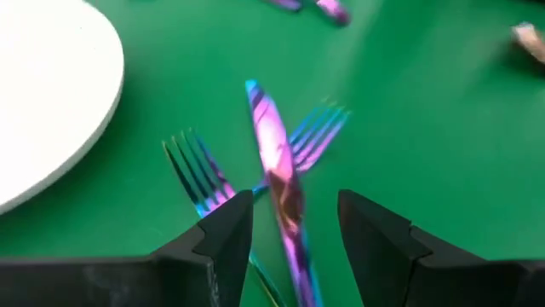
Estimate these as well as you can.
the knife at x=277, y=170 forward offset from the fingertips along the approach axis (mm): 62
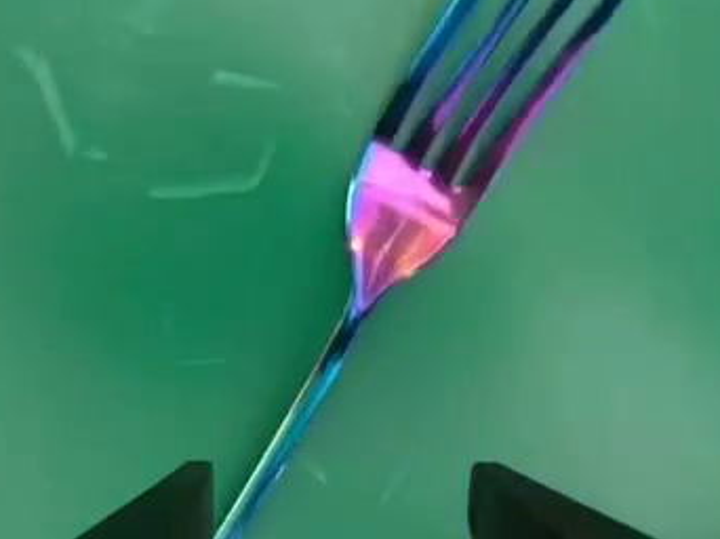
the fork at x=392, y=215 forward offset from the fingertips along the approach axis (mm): 29
